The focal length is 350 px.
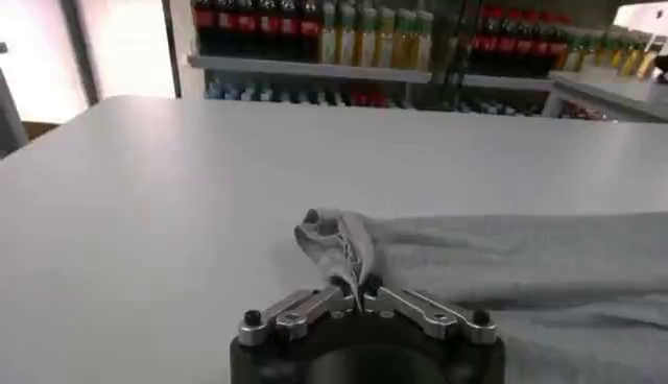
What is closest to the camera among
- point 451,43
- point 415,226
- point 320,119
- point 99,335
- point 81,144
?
point 99,335

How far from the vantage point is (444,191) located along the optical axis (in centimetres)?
35.7

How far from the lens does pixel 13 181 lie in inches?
11.73

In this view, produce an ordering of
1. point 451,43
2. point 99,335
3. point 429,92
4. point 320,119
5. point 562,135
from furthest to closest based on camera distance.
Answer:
1. point 429,92
2. point 451,43
3. point 562,135
4. point 320,119
5. point 99,335

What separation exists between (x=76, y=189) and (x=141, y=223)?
0.085 metres

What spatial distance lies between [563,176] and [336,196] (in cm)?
29.3

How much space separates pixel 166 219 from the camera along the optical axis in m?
0.272

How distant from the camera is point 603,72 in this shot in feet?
3.660

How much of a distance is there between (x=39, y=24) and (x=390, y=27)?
1693mm

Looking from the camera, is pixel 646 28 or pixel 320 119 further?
pixel 646 28

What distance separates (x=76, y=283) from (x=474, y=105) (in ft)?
5.172

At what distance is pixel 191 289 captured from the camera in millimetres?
213

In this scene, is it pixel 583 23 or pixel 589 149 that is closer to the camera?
pixel 589 149

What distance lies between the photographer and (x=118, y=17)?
1.651m

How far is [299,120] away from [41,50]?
1955 millimetres

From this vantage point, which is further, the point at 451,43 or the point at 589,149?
the point at 451,43

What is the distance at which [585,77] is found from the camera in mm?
1129

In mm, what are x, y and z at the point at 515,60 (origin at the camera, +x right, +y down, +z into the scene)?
(716, -542, 1360)

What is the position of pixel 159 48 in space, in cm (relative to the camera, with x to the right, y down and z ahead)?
(-89.2, -74.9, 173.2)

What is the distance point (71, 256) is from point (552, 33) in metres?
1.640

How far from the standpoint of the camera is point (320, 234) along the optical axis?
251 millimetres

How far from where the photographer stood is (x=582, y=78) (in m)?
1.128

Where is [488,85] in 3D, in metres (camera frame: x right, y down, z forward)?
(0.611, -0.442, 1.362)
